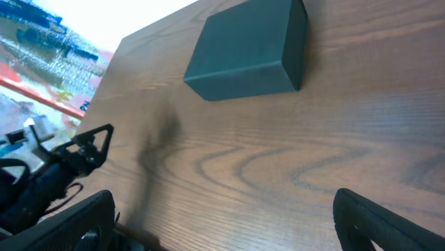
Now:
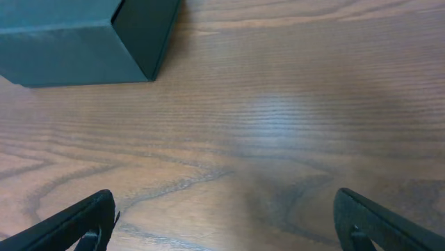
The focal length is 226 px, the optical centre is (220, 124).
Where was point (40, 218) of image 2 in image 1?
[244, 178]
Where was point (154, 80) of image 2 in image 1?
[299, 90]
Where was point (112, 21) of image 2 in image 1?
[282, 61]
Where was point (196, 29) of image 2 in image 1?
[325, 46]
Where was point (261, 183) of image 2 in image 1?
[396, 158]
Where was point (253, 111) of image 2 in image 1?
[384, 108]
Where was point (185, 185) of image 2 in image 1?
[337, 159]
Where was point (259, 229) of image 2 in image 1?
[397, 186]
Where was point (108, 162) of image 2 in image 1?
[279, 146]
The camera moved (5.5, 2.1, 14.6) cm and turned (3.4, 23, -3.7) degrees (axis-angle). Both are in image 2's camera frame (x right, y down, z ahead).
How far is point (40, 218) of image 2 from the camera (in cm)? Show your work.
In image 1: (244, 178)
Lens distortion: small
With the camera's turn undone = (244, 178) rotated by (-3.4, -23, 3.7) degrees = (146, 194)
Shift in x = 146 − 40 = 106 px
Pixels from centre = 146 − 220 = -74 px
Depth = (focal length × move right − pixels from centre × move ahead) / shift = (226 × 5.5 − (-74) × 14.6) / 106 = (1243 − (-1080.4)) / 106 = 2323.4 / 106 = 21.9 cm
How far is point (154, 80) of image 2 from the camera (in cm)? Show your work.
In image 1: (299, 90)
Lens distortion: small
With the camera's turn undone = (299, 90) rotated by (-3.4, -23, 3.7) degrees = (207, 107)
Shift in x = 207 − 154 = 53 px
Pixels from centre = 207 − 220 = -13 px
Depth = (focal length × move right − pixels from centre × move ahead) / shift = (226 × 5.5 − (-13) × 14.6) / 53 = (1243 − (-189.8)) / 53 = 1432.8 / 53 = 27.0 cm
